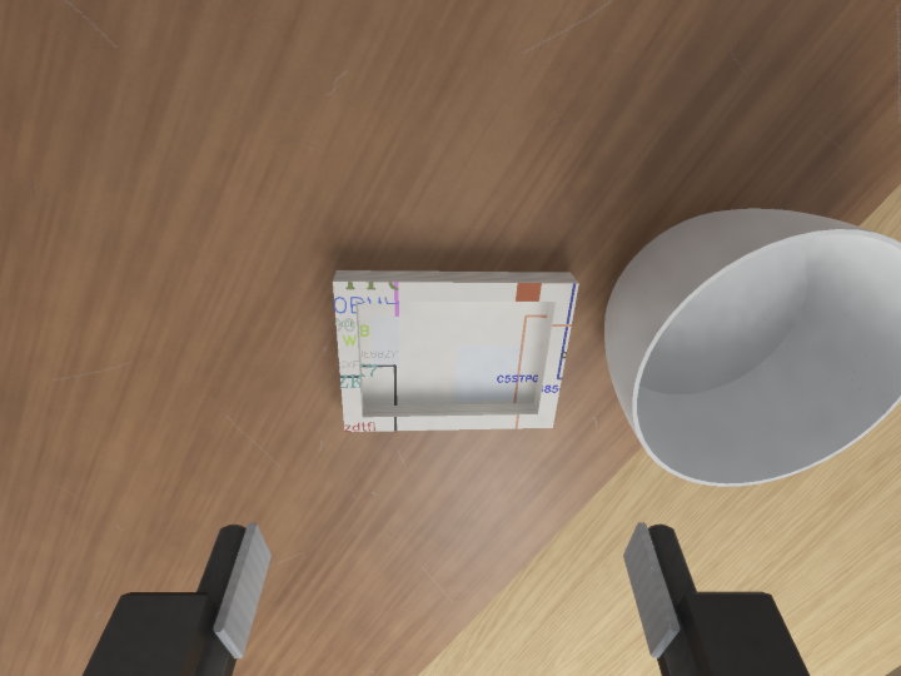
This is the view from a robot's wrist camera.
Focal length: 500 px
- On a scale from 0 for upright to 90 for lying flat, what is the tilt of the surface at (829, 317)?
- ~15 degrees
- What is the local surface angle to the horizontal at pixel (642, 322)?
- ~87 degrees
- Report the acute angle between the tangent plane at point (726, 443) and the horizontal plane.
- ~83 degrees
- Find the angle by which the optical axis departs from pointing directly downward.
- ~30 degrees
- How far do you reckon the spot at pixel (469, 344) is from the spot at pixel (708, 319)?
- ~4 in
